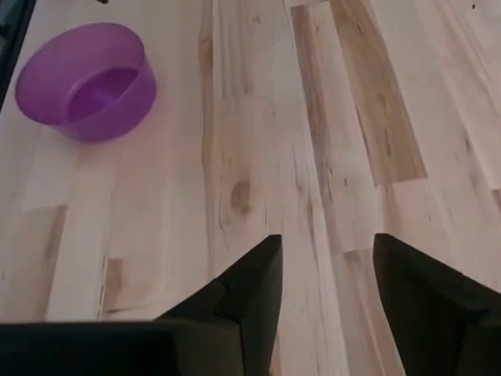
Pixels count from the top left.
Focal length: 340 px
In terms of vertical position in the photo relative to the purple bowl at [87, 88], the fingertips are further down.
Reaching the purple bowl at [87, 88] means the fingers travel 9.3 inches left, 1.2 inches up and 10.7 inches forward.
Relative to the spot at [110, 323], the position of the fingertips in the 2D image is higher.
